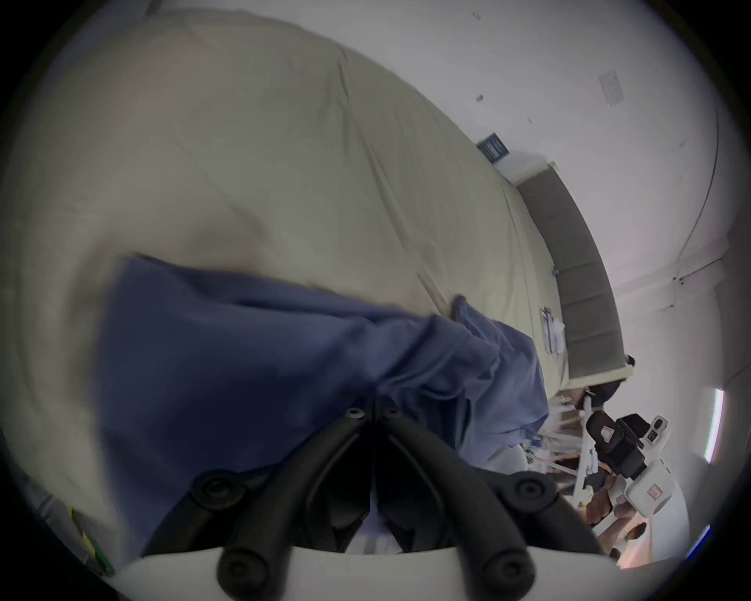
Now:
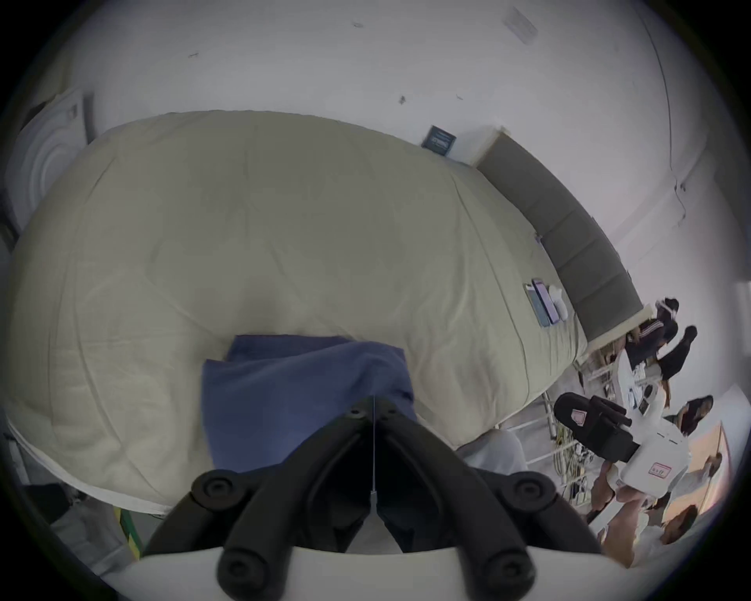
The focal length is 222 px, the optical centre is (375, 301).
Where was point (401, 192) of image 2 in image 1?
[469, 170]
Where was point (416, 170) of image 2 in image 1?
[477, 160]
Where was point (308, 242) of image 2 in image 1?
[397, 159]
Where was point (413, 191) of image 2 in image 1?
[477, 176]
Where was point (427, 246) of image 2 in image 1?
[490, 234]
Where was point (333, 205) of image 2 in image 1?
[418, 142]
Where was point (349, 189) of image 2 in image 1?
[430, 138]
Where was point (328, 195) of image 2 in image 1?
[413, 130]
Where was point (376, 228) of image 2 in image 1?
[455, 189]
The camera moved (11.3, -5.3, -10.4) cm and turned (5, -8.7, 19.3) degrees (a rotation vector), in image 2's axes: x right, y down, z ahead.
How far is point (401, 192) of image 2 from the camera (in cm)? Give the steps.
Same point in image 1: (469, 170)
Lens distortion: too large to triangulate
Depth by eye: about 54.1 cm
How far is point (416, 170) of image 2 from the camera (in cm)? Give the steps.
Same point in image 1: (477, 160)
Lens distortion: too large to triangulate
Depth by eye: about 68.5 cm
